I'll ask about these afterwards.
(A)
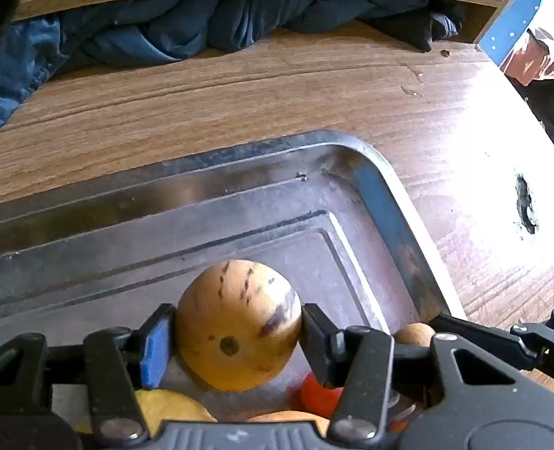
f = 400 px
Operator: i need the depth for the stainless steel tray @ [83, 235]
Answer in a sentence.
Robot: The photo places the stainless steel tray @ [83, 235] at a depth of 6.9 inches.
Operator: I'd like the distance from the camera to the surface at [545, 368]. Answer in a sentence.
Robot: Looking through the camera, the surface at [545, 368] is about 5.7 inches away.
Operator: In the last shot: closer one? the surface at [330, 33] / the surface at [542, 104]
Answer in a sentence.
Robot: Between the surface at [330, 33] and the surface at [542, 104], the one that comes first in depth is the surface at [330, 33].
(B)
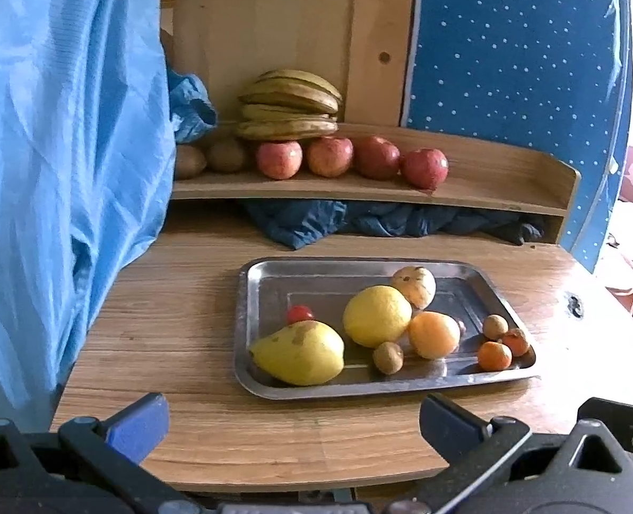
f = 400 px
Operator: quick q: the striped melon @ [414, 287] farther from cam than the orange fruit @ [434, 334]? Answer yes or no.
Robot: Yes
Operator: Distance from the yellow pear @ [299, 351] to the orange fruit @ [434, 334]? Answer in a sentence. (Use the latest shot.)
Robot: A straight line from the orange fruit @ [434, 334] to the yellow pear @ [299, 351] would be 5.0 inches long.
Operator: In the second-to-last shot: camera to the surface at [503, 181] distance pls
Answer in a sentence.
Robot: The distance from the camera to the surface at [503, 181] is 11.0 inches.
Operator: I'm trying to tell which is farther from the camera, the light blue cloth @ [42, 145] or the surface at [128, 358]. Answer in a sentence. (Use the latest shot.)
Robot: Of the light blue cloth @ [42, 145] and the surface at [128, 358], the more distant from the viewpoint is the surface at [128, 358].
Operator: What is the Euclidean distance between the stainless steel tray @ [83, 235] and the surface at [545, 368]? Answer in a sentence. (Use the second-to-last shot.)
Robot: From the stainless steel tray @ [83, 235] to the surface at [545, 368] it is 9.0 inches.
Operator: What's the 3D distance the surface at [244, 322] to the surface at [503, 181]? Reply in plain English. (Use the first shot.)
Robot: Straight-line distance, the surface at [244, 322] to the surface at [503, 181]: 9.9 inches.
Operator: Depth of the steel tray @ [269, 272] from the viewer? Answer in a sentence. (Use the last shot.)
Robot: The z-distance from the camera to the steel tray @ [269, 272] is 17.6 inches.
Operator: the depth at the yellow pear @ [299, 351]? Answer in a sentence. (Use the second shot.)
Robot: Relative to the camera, the yellow pear @ [299, 351] sits at a depth of 11.4 inches.
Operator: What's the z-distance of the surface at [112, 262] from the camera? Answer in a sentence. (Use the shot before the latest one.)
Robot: The distance from the camera to the surface at [112, 262] is 6.9 inches.
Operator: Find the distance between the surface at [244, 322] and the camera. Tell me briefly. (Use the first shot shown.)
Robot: The surface at [244, 322] sits 5.0 inches from the camera.
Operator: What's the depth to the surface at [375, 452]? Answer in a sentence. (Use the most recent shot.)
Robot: The surface at [375, 452] lies at roughly 10.3 inches from the camera.
